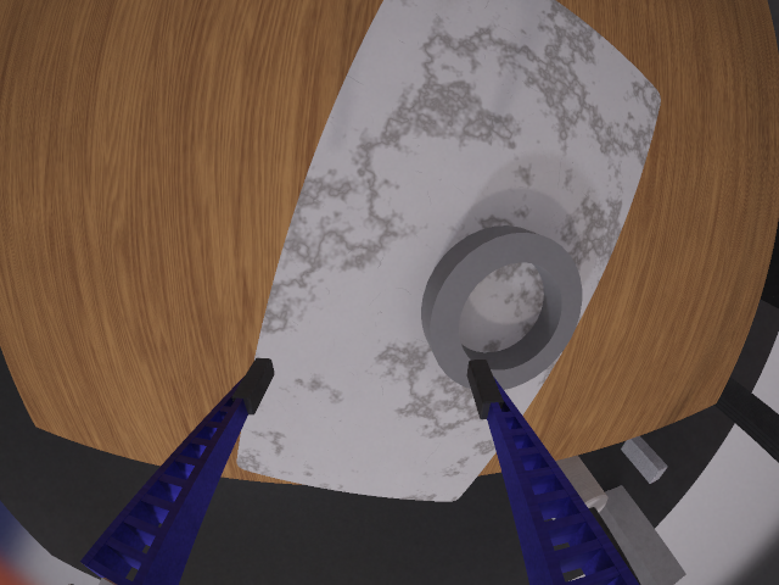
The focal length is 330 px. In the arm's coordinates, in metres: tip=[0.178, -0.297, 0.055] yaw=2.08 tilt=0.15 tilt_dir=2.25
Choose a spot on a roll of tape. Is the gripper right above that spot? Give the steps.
Roll of tape: at (471, 269)
Going straight down, the gripper lands at: (357, 289)
Gap right in the picture: about 0.064 m
Gap up in the picture: about 0.017 m
Picture right, in the arm's axes = (cos(yaw), sin(yaw)) = (cos(2.08), sin(2.08)) = (-0.487, 0.873)
Picture up, in the arm's axes = (-sin(yaw), cos(yaw)) = (-0.873, -0.487)
Move = gap right * picture right + gap up * picture up = 0.064 * (-0.487, 0.873) + 0.017 * (-0.873, -0.487) = (-0.046, 0.048) m
Target = tip + move = (0.178, -0.297) + (-0.046, 0.048) = (0.132, -0.249) m
Distance to move = sqrt((-0.046)^2 + 0.048^2) = 0.066 m
Lined up (within 0.02 m)? 0.066 >= 0.02, so no
